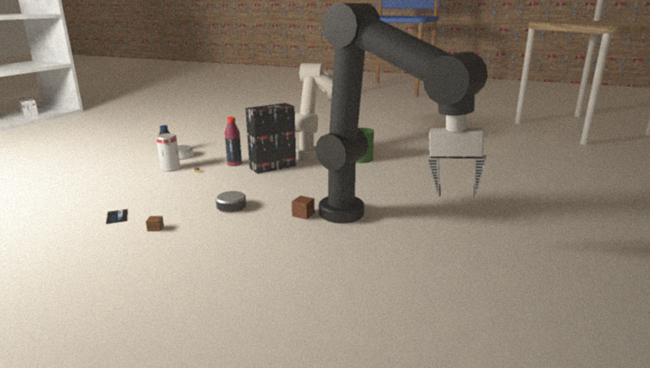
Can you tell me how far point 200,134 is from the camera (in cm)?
205.3

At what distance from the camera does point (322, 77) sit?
169.4 centimetres

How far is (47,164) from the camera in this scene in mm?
1681

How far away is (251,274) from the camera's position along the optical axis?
994mm

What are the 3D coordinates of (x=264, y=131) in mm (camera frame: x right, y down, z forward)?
(-202, -176, 1540)

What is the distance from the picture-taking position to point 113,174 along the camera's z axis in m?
1.581

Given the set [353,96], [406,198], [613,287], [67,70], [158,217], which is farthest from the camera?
[67,70]

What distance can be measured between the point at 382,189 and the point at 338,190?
270 mm

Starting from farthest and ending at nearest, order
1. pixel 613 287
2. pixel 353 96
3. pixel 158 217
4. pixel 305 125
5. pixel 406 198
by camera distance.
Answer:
1. pixel 305 125
2. pixel 406 198
3. pixel 158 217
4. pixel 353 96
5. pixel 613 287

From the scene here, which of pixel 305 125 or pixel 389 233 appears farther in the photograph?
pixel 305 125

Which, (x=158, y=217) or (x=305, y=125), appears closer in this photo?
(x=158, y=217)

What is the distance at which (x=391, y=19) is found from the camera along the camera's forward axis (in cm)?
273.4

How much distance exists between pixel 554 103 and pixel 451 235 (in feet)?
6.149

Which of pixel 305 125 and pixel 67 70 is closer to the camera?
pixel 305 125

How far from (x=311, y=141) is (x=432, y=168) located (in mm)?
751

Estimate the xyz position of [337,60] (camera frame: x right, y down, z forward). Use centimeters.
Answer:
(3.0, -29.2, 109.1)

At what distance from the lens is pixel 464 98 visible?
3.005 ft

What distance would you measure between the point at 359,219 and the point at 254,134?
20.07 inches

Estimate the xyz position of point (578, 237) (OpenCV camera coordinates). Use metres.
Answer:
(0.631, 0.133, 1.146)

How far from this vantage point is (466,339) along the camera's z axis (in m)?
0.802

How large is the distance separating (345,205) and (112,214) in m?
0.649

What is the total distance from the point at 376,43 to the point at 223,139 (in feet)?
3.700

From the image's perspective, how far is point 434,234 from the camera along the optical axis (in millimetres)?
1164
